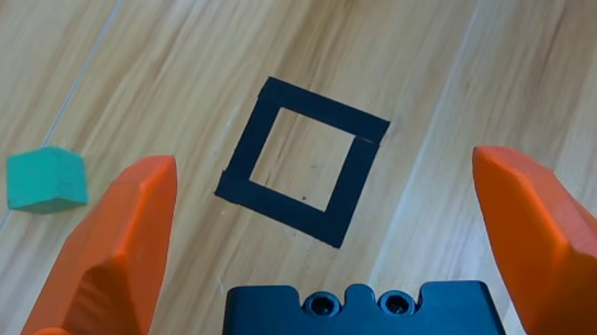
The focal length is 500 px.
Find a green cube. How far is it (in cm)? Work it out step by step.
Pixel: (45, 176)
Endpoints: (43, 148), (48, 212)
Apparent size = √((48 − 43)² + (212 − 148)²) = 64 px
Actual size ≈ 4.9 cm
Distance = focal length × actual size / apparent size = 500 × 4.9 / 64 = 38.3 cm
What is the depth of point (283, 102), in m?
0.393
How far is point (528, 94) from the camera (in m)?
0.366
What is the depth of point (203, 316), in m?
0.361
